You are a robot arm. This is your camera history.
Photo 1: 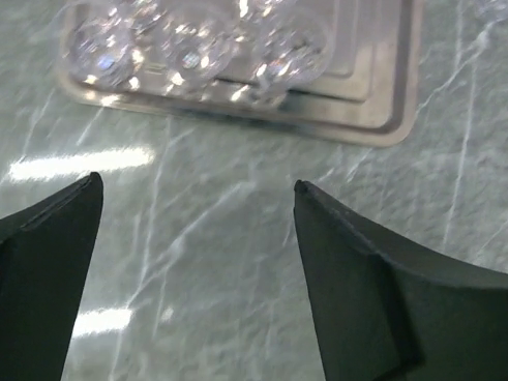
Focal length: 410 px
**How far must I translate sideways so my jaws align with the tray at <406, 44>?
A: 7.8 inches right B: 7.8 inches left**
A

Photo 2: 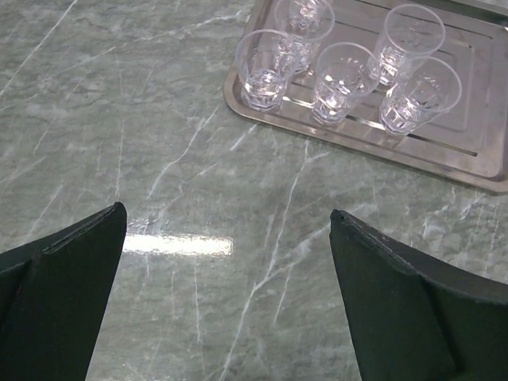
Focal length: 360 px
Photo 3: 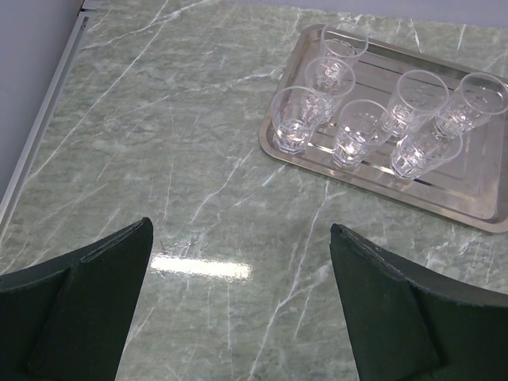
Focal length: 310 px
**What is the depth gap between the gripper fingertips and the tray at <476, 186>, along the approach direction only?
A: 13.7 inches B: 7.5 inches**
B

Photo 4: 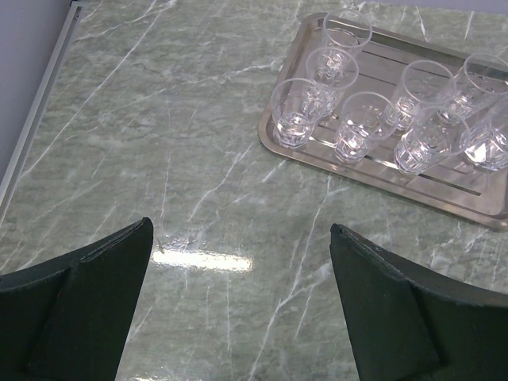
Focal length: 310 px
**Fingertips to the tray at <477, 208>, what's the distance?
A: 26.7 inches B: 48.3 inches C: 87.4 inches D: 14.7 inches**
D

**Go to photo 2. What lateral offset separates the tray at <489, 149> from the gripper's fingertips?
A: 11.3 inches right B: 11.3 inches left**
A

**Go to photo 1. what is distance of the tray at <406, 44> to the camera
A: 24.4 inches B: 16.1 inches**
B

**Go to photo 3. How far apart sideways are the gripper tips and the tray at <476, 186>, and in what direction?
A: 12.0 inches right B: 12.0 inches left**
A

